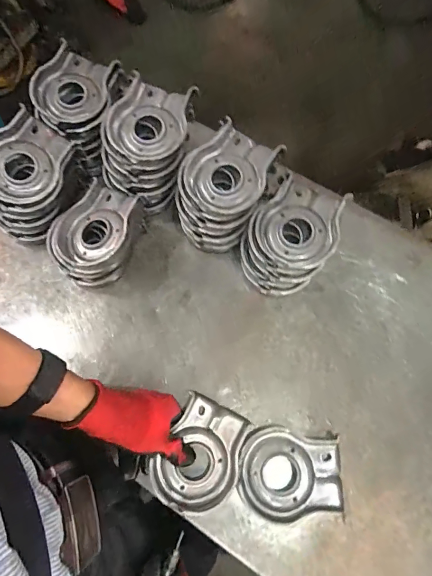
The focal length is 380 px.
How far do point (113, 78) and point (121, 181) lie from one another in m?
0.17

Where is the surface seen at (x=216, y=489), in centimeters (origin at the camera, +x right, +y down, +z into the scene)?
(0.0, 23.9, 44.8)

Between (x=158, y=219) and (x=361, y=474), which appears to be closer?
(x=361, y=474)

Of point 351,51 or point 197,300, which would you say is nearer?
point 197,300

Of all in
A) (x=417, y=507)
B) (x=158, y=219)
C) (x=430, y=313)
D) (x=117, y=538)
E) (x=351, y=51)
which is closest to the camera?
(x=117, y=538)

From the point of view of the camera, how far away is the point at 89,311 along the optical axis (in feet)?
1.75

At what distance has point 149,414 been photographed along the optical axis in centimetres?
40.4

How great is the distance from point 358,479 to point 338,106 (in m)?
1.54

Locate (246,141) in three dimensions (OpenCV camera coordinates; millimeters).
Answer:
(42, -199, 515)

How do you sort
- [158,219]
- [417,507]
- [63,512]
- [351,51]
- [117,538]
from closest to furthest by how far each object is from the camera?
1. [63,512]
2. [117,538]
3. [417,507]
4. [158,219]
5. [351,51]

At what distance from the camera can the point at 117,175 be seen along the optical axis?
53.0 cm

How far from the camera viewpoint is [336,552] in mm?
441

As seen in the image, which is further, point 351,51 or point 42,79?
point 351,51

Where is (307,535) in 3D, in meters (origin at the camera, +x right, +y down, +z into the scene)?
(0.109, 0.293, 0.447)

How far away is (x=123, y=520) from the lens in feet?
1.36

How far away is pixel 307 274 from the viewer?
488 mm

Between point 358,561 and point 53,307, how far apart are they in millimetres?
501

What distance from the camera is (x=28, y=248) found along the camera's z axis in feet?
1.87

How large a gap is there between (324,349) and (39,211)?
43.3cm

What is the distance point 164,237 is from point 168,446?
301 millimetres

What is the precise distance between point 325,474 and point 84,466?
27.9 centimetres

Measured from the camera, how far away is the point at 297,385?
1.654 feet

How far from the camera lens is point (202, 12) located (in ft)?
5.91
